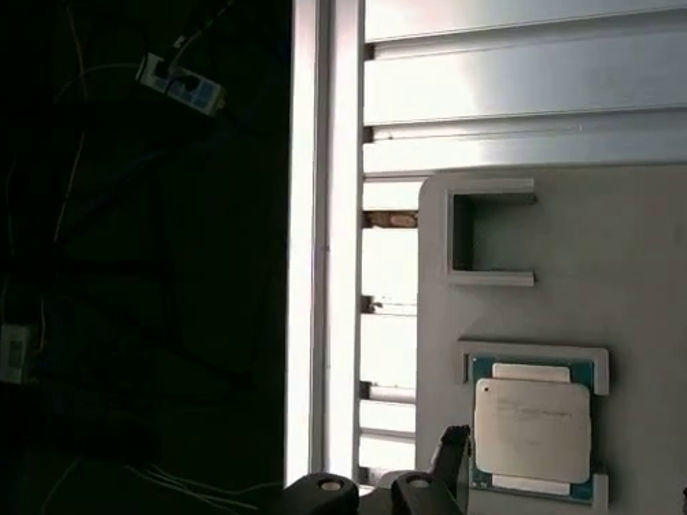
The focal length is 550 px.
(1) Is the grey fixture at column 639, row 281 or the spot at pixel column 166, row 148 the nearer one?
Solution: The grey fixture at column 639, row 281 is closer to the camera.
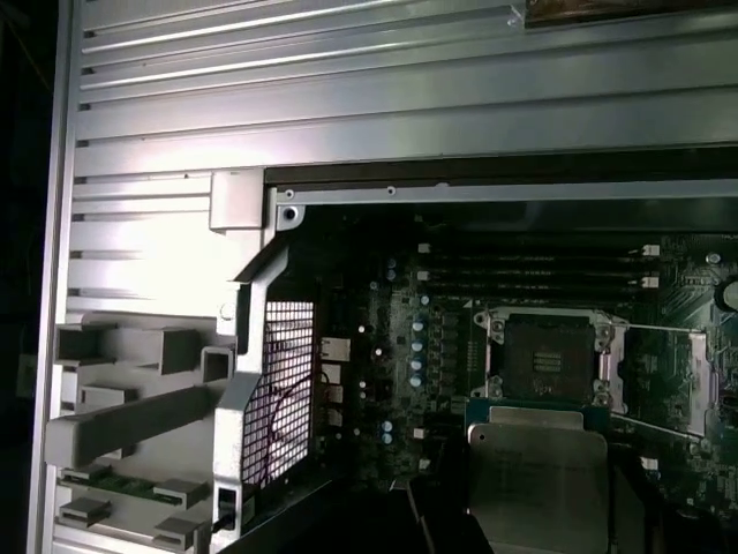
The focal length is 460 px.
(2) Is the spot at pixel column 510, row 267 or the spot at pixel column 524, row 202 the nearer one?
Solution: The spot at pixel column 524, row 202 is closer to the camera.
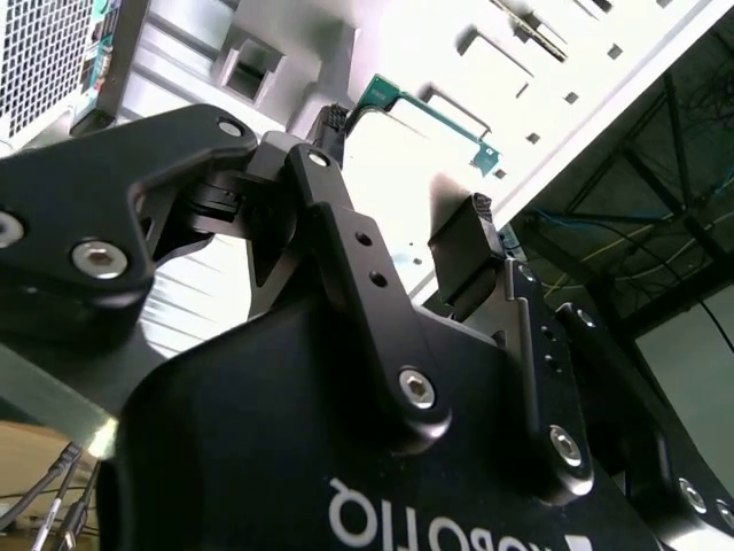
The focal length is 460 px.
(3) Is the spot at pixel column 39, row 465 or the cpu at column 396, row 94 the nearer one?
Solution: The cpu at column 396, row 94 is closer to the camera.
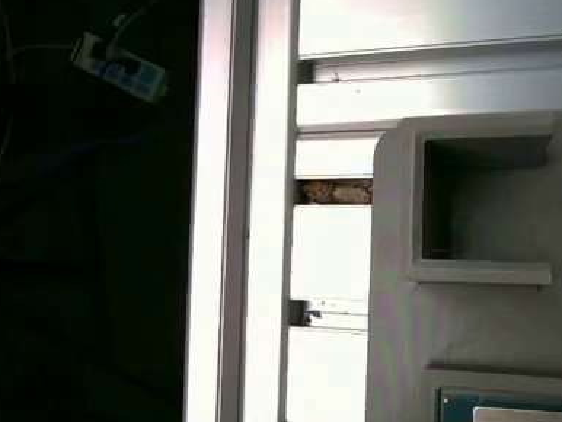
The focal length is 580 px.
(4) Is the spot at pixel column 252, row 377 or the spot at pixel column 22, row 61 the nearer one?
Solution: The spot at pixel column 252, row 377 is closer to the camera.
